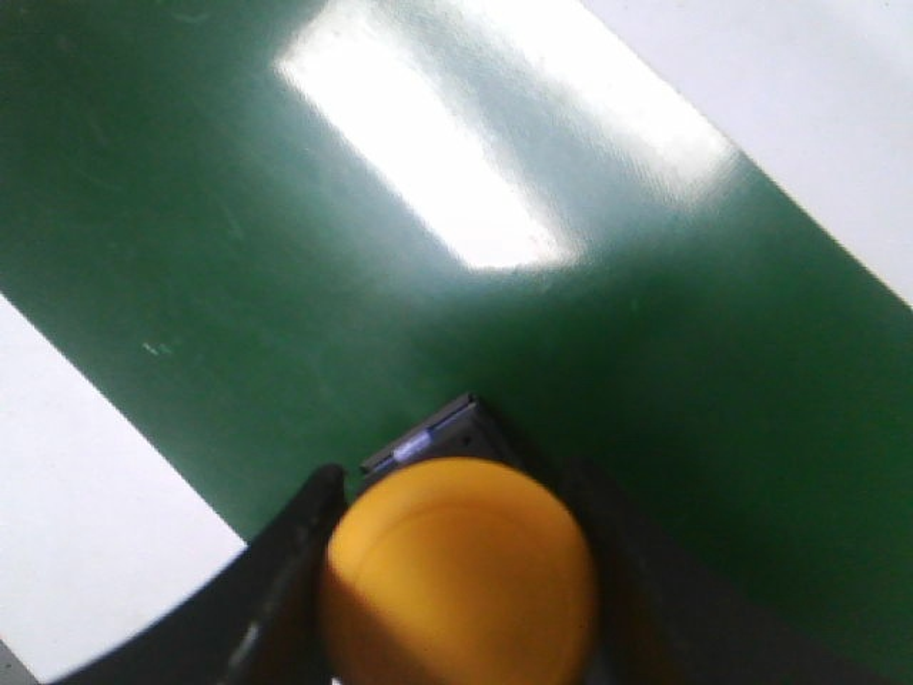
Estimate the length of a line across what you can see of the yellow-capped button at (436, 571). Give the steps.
Real size ≈ 3.4 cm
Edges: (324, 571), (594, 571)
Size in pixels = 594 - 324 = 270 px
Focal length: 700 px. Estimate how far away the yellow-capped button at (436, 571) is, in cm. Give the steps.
Depth = focal length · real size / size in pixels = 700 · 3.4 / 270 = 8.8 cm
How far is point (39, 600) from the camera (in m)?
0.26
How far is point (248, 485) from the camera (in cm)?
17.7
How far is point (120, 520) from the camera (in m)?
0.26
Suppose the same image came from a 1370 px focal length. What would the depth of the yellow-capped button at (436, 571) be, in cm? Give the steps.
Depth = focal length · real size / size in pixels = 1370 · 3.4 / 270 = 17.3 cm
